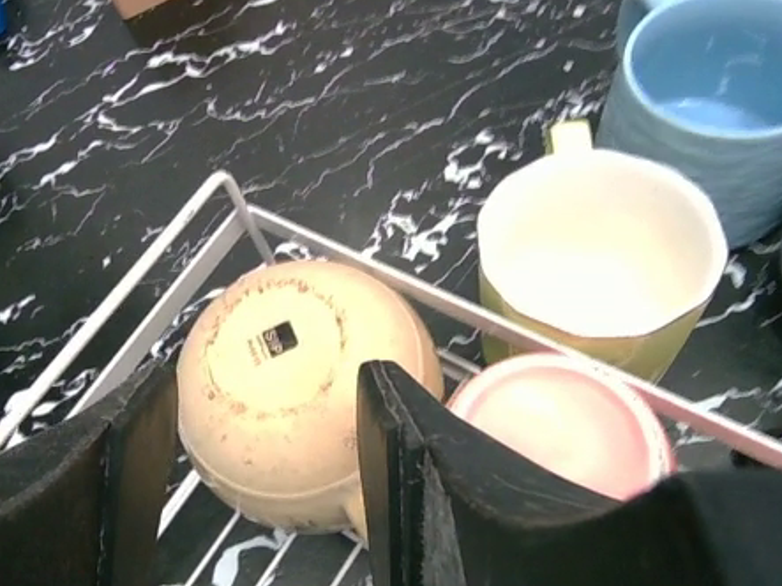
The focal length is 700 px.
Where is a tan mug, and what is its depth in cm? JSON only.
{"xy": [604, 247], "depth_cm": 25.9}
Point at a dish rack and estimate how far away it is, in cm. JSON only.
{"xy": [246, 221], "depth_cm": 30.0}
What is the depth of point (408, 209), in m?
0.41
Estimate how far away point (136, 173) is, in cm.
47.5
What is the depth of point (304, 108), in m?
0.47
